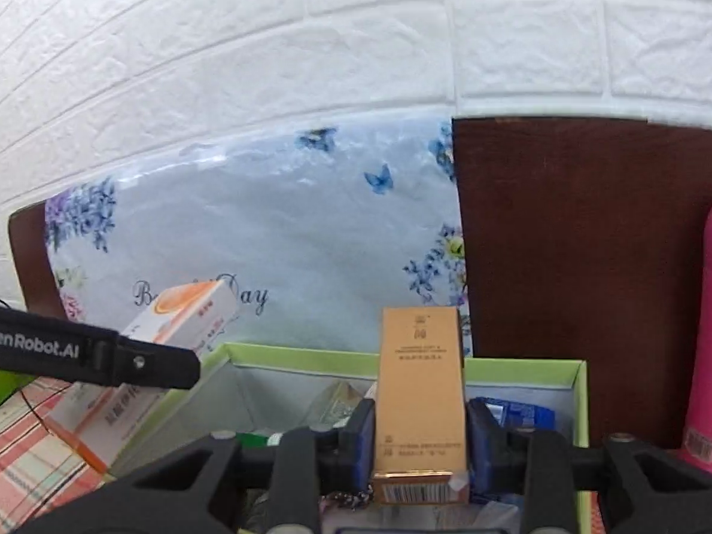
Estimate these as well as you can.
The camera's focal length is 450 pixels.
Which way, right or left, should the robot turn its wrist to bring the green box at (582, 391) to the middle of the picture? right
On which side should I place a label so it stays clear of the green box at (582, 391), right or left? left
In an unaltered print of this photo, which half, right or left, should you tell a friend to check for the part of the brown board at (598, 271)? right
